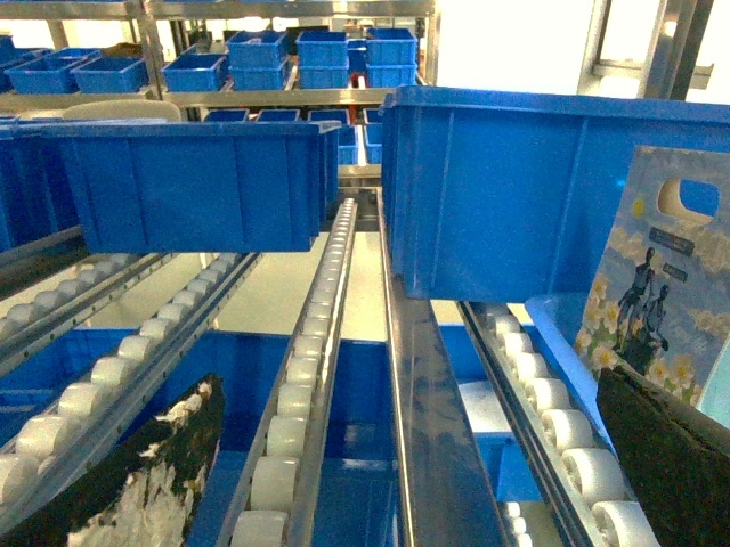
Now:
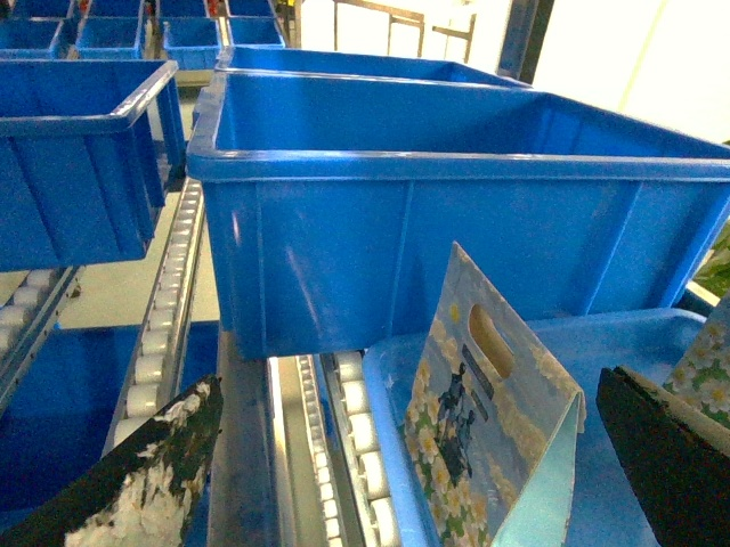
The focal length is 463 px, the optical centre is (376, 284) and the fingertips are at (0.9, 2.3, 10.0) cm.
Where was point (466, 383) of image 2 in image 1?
[655, 264]
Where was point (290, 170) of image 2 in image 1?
[479, 101]
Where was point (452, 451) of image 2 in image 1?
[638, 345]
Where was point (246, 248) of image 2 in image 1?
[433, 179]
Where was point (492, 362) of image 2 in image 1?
[690, 220]
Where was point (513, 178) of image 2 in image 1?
[689, 119]
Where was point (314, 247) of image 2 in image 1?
[488, 190]
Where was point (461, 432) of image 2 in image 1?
[650, 316]
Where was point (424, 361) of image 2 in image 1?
[600, 276]
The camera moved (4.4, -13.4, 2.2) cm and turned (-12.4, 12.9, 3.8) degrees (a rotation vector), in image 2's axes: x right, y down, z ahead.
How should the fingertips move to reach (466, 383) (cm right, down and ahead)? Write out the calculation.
Same point in image 1: (655, 264)
Lens distortion: small
Corrected for the turn = (655, 264) rotated by (12.4, -12.9, -3.8) degrees = (530, 154)
Shift in y = 154 - 383 = -229 px
Pixels from centre = 154 - 284 = -130 px
Depth = (focal length * move down - pixels from centre * move ahead) / shift = (463 * (-13.4) - (-130) * 2.2) / (-229) = (-6204.2 - (-286)) / (-229) = -5918.2 / (-229) = 25.8 cm
Right of the camera = (x - centre x) * depth / focal length = (466 - 376) * 25.8 / 463 = 5.0 cm
Down from the camera = (y - centre y) * depth / focal length = (383 - 284) * 25.8 / 463 = 5.5 cm
From the fingertips = (right, down, depth) - fingertips = (5.0, 5.5, 25.8) - (0.9, 2.3, 10.0) = (4.1, 3.2, 15.8) cm
Between the fingers? no
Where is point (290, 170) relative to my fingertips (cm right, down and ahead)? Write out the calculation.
Same point in image 1: (479, 101)
Lens distortion: small
Corrected for the turn = (479, 101) rotated by (12.4, -12.9, -3.8) degrees = (362, -26)
Shift in y = -26 - 170 = -196 px
Pixels from centre = -26 - 284 = -310 px
Depth = (focal length * move down - pixels from centre * move ahead) / shift = (463 * (-13.4) - (-310) * 2.2) / (-196) = (-6204.2 - (-682)) / (-196) = -5522.2 / (-196) = 28.2 cm
Right of the camera = (x - centre x) * depth / focal length = (290 - 376) * 28.2 / 463 = -5.2 cm
Down from the camera = (y - centre y) * depth / focal length = (170 - 284) * 28.2 / 463 = -6.9 cm
From the fingertips = (right, down, depth) - fingertips = (-5.2, -6.9, 28.2) - (0.9, 2.3, 10.0) = (-6.1, -9.2, 18.2) cm
Between the fingers? no
